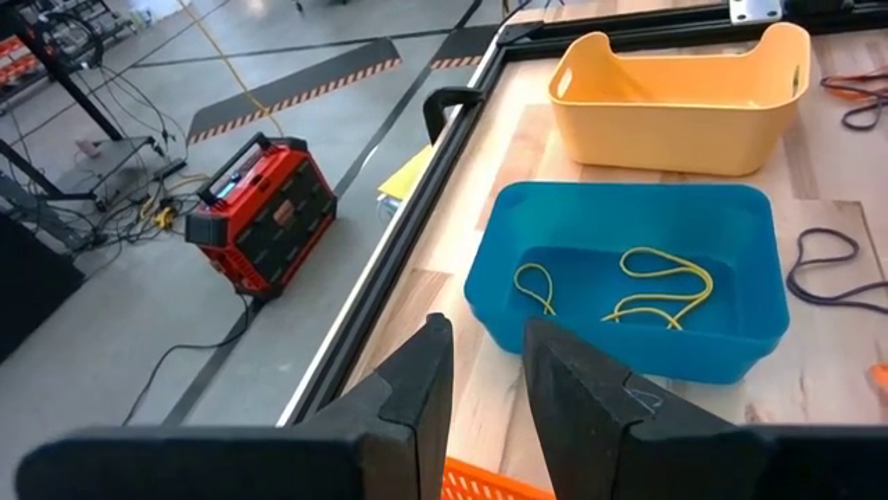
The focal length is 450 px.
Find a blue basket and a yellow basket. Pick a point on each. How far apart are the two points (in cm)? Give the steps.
Blue basket: pixel (565, 227), depth ≈ 37.7 cm
Yellow basket: pixel (683, 113), depth ≈ 36.0 cm
Gap across the image ≈ 12.9 cm
Depth gap = 37.7 - 36.0 = 1.7 cm
Straight-line distance = √(gap across the image² + depth gap²) = √(12.9² + 1.7²) = 13.0 cm
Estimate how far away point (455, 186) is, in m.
0.490
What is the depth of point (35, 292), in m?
1.954
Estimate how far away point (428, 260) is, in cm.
42.7
